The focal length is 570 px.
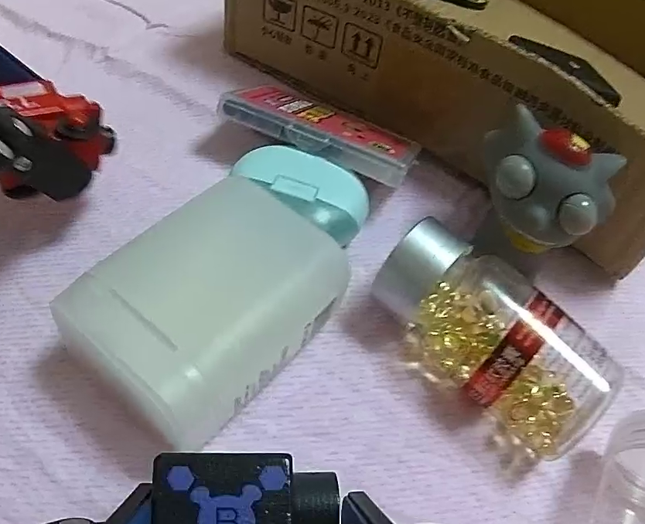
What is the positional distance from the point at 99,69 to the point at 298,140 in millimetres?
136

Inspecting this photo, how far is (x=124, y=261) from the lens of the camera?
6.93 inches

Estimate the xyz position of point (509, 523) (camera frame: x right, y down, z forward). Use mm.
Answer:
(70, 90, 184)

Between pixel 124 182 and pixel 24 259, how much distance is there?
0.188 feet

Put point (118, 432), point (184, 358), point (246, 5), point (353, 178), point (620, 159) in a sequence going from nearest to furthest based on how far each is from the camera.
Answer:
point (184, 358) → point (118, 432) → point (620, 159) → point (353, 178) → point (246, 5)

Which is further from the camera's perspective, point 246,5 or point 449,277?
point 246,5

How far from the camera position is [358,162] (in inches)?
9.49

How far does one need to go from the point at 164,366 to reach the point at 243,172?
103 mm

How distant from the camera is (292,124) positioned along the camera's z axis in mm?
244

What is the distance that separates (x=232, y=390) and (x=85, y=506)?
0.07 metres

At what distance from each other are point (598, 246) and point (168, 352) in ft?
0.66

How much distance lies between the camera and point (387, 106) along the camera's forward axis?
0.28 meters

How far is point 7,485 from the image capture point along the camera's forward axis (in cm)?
16.0

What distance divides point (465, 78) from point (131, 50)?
0.616ft

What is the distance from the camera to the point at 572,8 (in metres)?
0.40

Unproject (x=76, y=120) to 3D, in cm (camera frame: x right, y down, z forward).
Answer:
(-8.9, -5.6, 19.7)

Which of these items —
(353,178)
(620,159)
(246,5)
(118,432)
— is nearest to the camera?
(118,432)

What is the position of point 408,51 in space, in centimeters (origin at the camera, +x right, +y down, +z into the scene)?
(4.1, -9.8, 25.1)

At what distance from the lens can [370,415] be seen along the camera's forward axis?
0.656ft

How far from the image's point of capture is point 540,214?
0.698 ft

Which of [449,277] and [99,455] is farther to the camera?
[449,277]

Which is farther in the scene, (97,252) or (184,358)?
(97,252)

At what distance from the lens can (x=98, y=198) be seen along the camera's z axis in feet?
0.79
